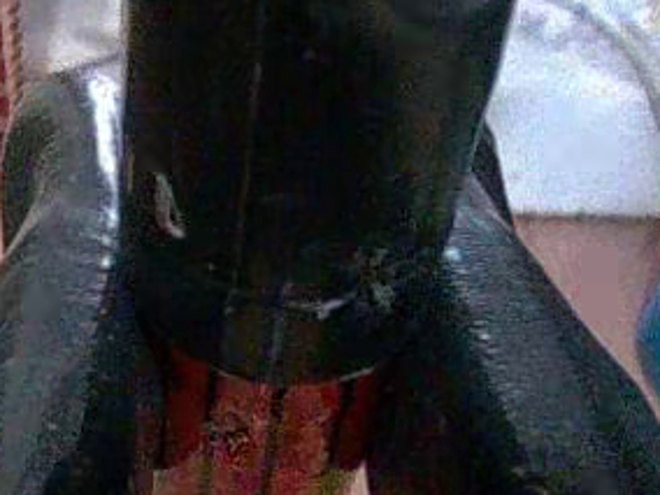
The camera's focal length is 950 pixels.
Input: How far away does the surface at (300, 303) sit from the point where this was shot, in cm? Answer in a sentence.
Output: The depth of the surface at (300, 303) is 6.5 cm.
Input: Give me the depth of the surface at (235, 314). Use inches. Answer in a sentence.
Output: The surface at (235, 314) lies at roughly 2.6 in from the camera.
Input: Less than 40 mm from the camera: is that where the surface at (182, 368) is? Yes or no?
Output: No
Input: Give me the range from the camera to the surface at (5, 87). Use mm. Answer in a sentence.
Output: The distance from the camera to the surface at (5, 87) is 901 mm.
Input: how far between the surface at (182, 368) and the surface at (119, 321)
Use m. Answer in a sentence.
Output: The Euclidean distance from the surface at (182, 368) to the surface at (119, 321) measures 0.008 m.
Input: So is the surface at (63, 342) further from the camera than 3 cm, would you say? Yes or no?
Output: Yes
